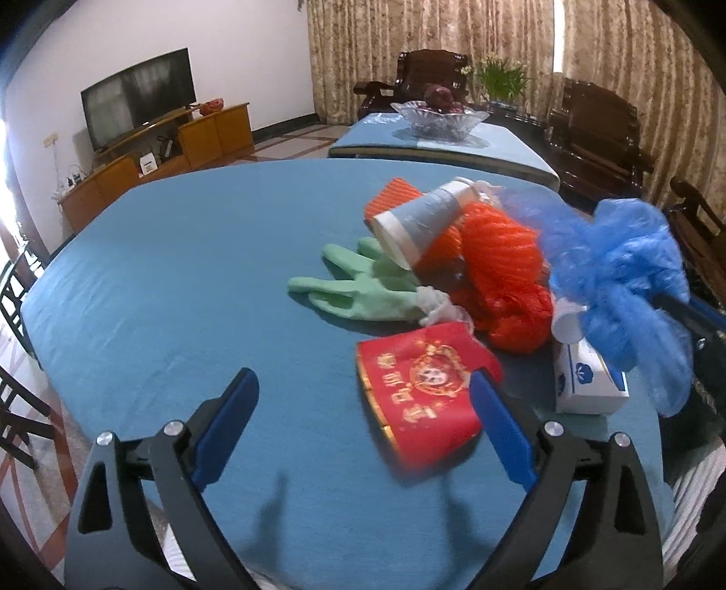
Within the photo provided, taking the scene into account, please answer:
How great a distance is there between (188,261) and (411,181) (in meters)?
0.358

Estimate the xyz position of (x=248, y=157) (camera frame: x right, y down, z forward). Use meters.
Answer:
(-1.201, -1.441, 2.433)

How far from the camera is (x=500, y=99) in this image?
154.6 cm

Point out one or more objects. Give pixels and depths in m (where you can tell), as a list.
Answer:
- glass fruit bowl [438, 118]
- red packet [422, 400]: 0.152 m
- blue-clothed table [182, 272]: 0.294 m
- green glove [359, 291]: 0.223 m
- TV [141, 95]
- white box [586, 381]: 0.140 m

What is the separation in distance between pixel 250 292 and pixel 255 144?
11.072 ft

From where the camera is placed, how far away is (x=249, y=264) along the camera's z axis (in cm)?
29.4

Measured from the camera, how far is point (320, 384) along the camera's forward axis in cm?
19.1

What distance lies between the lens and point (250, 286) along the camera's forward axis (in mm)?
268

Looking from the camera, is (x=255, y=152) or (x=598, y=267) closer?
(x=598, y=267)

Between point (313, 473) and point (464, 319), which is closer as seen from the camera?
point (313, 473)

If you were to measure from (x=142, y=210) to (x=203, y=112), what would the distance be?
2.472 metres

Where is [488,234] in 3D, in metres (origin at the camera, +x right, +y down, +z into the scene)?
(0.087, -0.044, 0.179)

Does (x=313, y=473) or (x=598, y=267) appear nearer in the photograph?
(x=598, y=267)

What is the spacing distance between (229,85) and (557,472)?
3.552 metres

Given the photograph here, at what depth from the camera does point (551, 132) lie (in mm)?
1362

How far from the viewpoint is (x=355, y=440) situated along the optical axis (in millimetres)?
162

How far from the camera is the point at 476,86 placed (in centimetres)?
194.2

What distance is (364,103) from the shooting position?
82.70 inches
